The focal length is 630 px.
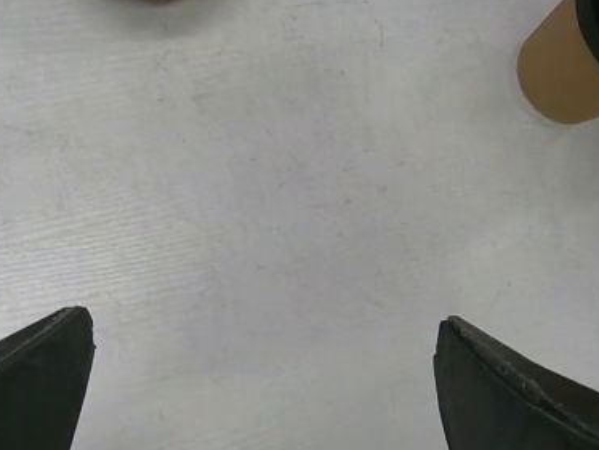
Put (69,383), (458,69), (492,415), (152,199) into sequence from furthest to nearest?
(458,69) > (152,199) > (69,383) > (492,415)

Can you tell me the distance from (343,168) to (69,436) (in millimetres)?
263

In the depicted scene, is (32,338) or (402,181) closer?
(32,338)

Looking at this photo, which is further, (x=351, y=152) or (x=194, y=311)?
(x=351, y=152)

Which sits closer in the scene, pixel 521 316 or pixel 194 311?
pixel 194 311

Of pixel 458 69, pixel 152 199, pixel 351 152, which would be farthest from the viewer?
pixel 458 69

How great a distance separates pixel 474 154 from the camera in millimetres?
397

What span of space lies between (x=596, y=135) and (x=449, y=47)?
116 millimetres

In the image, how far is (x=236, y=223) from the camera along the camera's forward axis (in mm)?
349

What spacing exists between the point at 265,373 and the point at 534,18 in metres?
0.295

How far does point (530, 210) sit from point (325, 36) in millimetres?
167

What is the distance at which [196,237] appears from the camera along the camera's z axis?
1.121 feet

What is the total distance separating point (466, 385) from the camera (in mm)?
122

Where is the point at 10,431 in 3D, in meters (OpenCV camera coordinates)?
(-0.049, 0.035, 0.104)

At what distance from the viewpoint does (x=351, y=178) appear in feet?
1.222

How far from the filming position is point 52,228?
32.3 centimetres

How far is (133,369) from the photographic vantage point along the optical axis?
0.320 meters

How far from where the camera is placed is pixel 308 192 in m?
0.364

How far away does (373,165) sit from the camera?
378 millimetres

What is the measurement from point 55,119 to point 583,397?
0.308m

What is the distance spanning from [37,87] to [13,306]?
11.7 centimetres

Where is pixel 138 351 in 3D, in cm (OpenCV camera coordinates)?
(-8.4, 6.6, 32.2)

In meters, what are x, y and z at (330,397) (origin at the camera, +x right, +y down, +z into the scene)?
(0.017, 0.095, 0.343)
